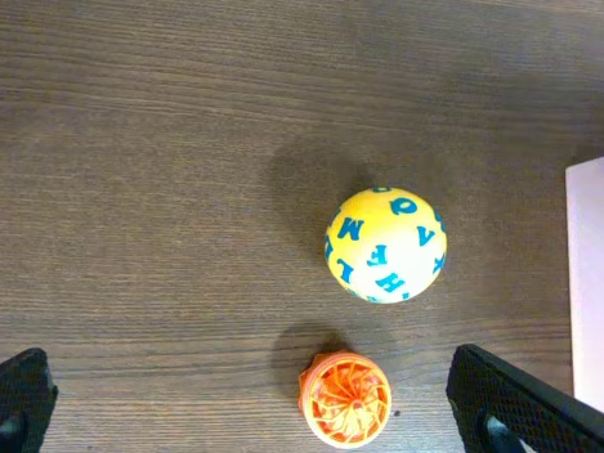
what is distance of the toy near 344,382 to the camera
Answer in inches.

9.4 in

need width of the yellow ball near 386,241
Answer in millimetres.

63 mm

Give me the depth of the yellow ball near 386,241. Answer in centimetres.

21.1 cm

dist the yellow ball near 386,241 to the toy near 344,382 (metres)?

0.088 m

